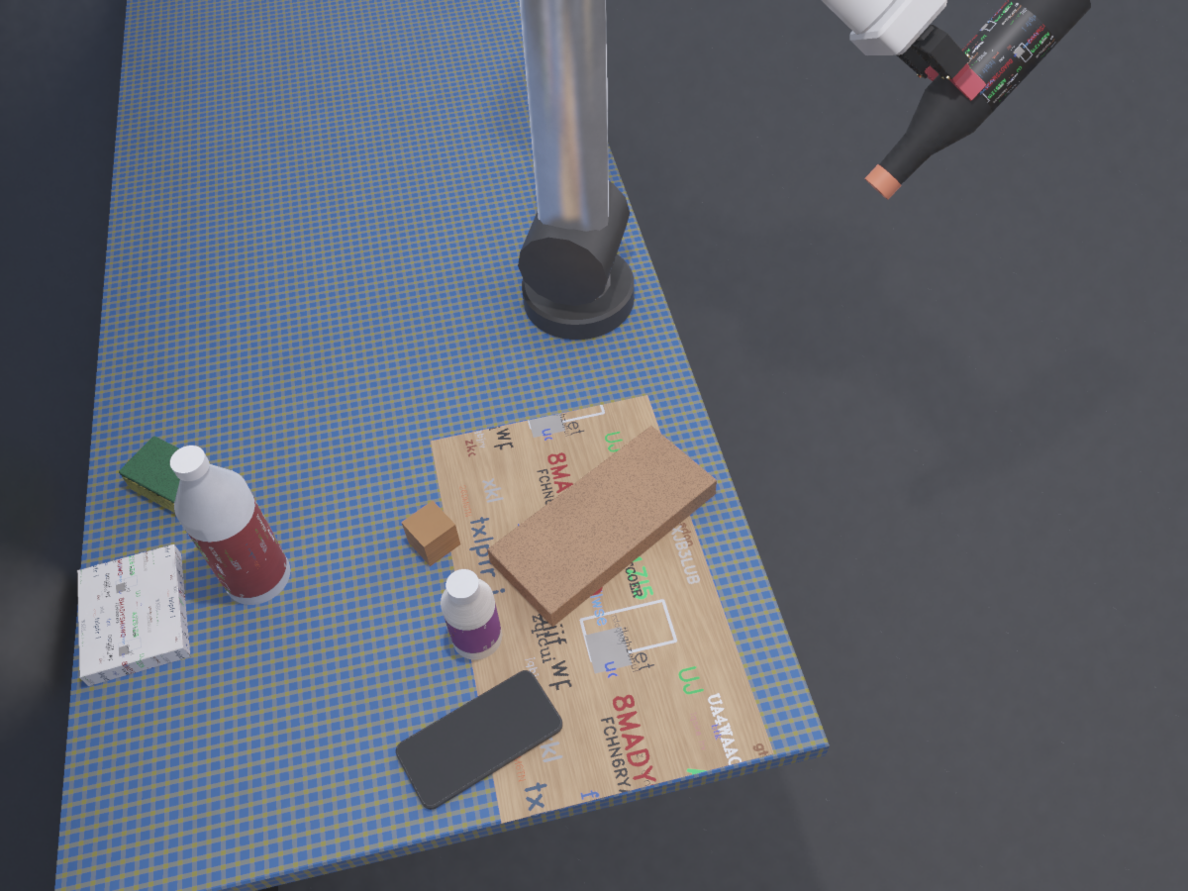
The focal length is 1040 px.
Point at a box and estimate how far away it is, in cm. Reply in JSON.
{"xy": [601, 524], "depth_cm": 108.5}
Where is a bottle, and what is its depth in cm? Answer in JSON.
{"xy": [1000, 72], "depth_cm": 92.4}
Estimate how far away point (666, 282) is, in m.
2.348
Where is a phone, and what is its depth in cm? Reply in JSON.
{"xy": [478, 739], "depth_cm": 97.5}
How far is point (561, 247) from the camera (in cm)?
116.7
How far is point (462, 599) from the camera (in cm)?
95.0
